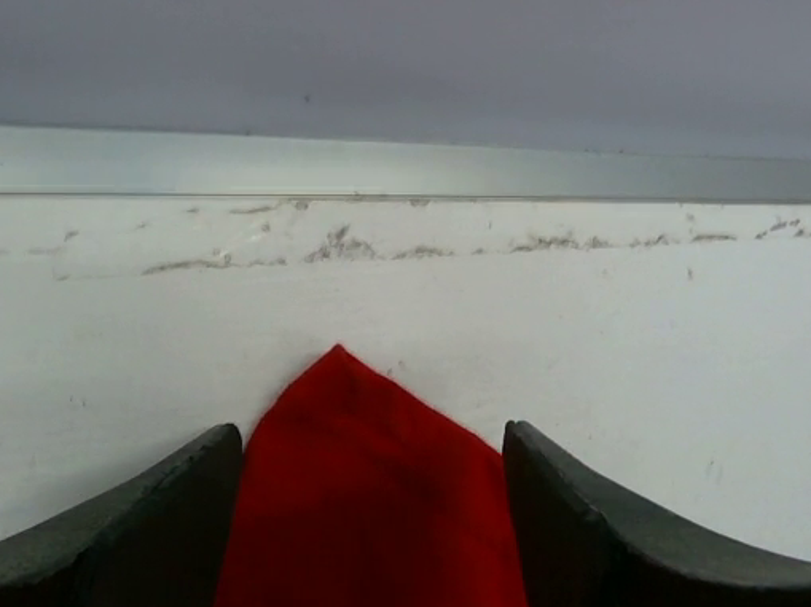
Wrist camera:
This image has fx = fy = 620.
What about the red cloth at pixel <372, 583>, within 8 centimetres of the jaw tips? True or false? True.
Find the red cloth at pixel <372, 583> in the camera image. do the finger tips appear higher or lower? Higher.
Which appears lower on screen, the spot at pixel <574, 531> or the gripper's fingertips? The spot at pixel <574, 531>.
